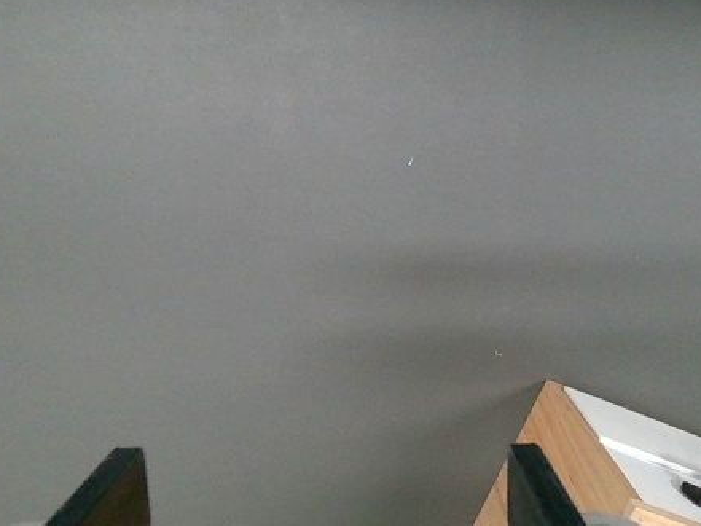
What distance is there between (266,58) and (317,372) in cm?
29.7

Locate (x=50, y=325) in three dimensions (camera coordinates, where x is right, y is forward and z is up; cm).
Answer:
(-29.0, 60.3, -6.1)

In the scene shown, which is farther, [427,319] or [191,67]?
[427,319]

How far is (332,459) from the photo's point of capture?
628mm

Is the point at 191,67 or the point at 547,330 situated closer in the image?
the point at 191,67

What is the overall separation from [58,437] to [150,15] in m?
0.420

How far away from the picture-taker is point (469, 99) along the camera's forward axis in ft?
1.789

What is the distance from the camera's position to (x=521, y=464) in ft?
0.451

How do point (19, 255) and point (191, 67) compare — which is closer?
point (191, 67)

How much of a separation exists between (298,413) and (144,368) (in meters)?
0.158

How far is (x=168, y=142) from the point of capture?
561mm

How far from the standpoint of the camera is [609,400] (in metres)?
0.606

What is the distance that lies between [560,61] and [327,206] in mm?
244

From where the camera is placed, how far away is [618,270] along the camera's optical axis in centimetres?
57.7

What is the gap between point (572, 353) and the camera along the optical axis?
59.7cm

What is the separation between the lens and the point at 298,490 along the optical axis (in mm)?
637

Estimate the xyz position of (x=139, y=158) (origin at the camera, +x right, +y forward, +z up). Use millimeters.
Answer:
(-192, 565, 95)

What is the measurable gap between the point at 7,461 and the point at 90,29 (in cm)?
43.5

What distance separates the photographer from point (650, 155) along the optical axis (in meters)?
0.552

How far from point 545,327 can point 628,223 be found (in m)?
0.124

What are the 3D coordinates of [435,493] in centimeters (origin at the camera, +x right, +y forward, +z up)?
(8.8, 63.4, -23.6)
